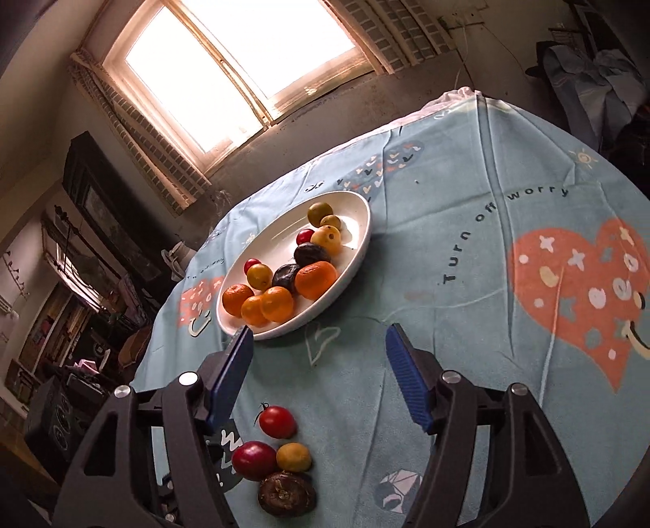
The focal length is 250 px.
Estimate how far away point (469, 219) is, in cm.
21.1
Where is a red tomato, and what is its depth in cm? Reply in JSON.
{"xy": [254, 459], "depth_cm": 15.0}
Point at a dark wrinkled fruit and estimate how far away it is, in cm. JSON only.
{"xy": [308, 254], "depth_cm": 27.9}
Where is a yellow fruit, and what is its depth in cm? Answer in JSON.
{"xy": [292, 457], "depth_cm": 14.7}
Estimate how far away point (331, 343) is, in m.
0.228
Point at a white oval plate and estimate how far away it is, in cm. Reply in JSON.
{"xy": [274, 246], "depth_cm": 41.9}
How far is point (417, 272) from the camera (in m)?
0.219
